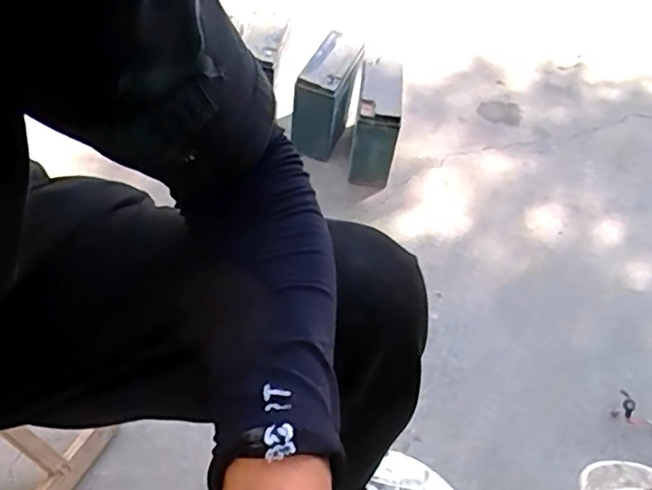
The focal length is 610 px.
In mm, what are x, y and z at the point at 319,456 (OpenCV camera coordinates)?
(-3, 89, 257)

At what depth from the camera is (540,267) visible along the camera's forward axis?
1.063 meters

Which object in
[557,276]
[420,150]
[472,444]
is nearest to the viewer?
[472,444]

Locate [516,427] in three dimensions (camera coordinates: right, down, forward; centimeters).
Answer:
(26.8, 25.7, 86.3)

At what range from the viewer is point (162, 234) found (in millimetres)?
442

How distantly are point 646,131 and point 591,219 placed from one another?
0.332 meters

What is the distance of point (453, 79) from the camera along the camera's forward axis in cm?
134.9

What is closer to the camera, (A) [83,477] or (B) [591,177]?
(A) [83,477]

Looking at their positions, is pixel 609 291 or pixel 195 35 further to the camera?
pixel 609 291

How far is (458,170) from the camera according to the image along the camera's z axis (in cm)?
116.8

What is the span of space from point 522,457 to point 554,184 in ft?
1.873

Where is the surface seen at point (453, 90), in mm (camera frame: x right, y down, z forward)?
(277, -335, 1332)

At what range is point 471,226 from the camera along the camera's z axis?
1091 mm

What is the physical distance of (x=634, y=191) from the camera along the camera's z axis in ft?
4.173

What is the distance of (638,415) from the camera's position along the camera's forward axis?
34.79 inches

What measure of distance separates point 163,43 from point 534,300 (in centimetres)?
87.2

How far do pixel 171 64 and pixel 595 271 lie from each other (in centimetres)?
97.2

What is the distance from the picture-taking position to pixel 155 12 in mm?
262

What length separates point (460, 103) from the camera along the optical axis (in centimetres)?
128.8

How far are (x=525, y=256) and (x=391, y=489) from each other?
0.522 metres

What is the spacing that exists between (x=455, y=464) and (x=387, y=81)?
0.616 metres

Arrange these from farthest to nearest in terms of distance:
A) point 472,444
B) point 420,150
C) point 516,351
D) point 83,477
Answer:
1. point 420,150
2. point 516,351
3. point 472,444
4. point 83,477

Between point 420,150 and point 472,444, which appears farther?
point 420,150
